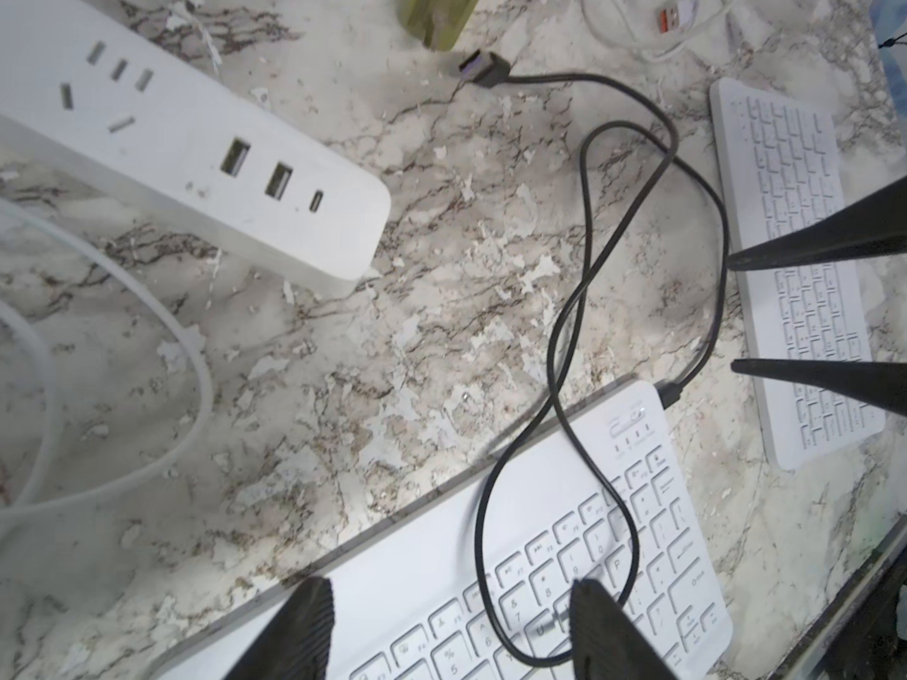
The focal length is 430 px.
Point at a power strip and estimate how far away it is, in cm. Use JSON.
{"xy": [129, 129], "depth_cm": 12.9}
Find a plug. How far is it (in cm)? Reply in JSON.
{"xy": [669, 394], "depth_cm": 24.2}
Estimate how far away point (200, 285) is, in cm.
15.5
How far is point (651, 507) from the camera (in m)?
0.232
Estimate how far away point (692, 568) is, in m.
0.240
